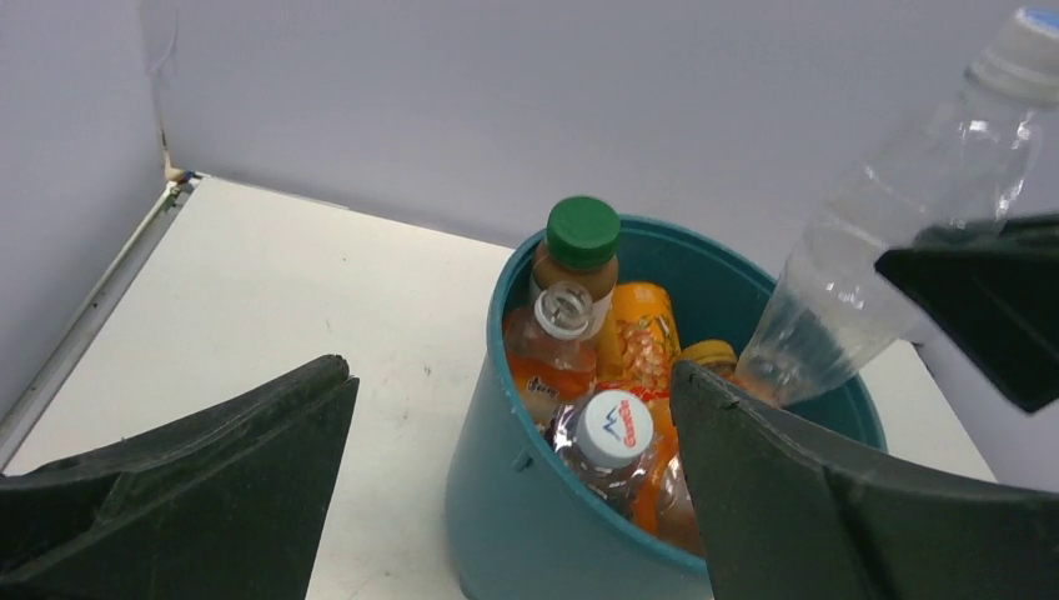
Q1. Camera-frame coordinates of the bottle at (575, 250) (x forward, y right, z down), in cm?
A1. (28.0, 2.5, -2.9)

